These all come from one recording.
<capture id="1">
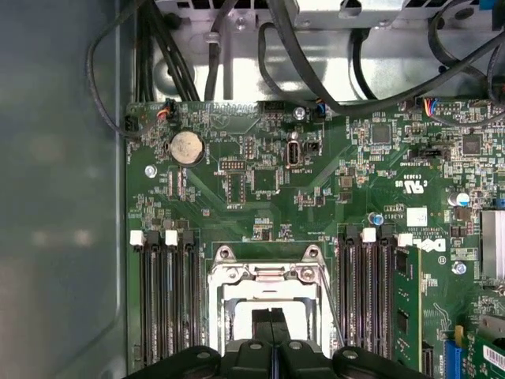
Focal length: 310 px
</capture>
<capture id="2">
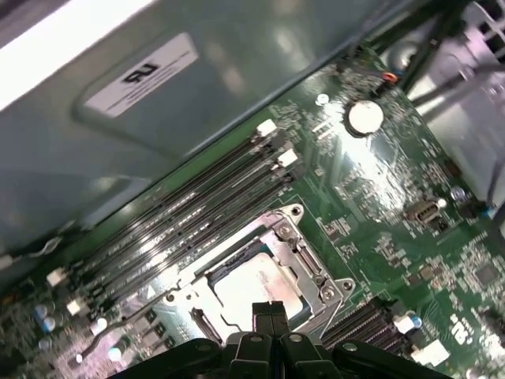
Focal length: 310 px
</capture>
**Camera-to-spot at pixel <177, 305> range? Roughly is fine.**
8 in

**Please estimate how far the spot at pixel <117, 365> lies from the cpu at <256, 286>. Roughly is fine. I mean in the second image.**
4 in

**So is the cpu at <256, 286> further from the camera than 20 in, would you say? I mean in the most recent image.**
no

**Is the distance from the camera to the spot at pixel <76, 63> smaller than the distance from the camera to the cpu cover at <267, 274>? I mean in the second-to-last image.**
yes

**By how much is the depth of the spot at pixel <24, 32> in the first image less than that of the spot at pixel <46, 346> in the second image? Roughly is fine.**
3 in

